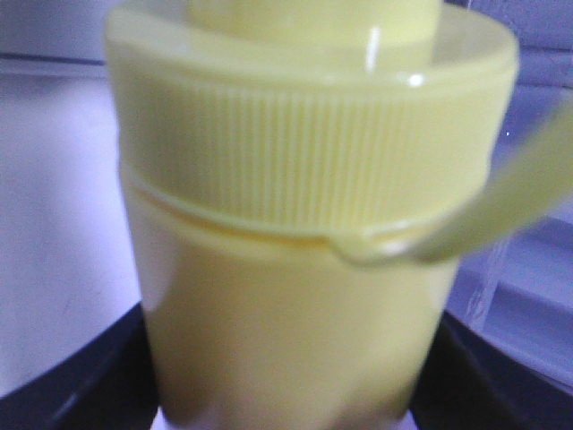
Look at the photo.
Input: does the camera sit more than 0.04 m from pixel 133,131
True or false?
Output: true
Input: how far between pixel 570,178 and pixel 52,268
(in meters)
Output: 0.206
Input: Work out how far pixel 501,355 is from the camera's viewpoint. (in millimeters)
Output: 74
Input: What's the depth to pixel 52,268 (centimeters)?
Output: 20.7
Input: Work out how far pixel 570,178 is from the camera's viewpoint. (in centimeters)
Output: 10.5
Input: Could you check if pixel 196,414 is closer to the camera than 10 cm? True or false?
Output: true
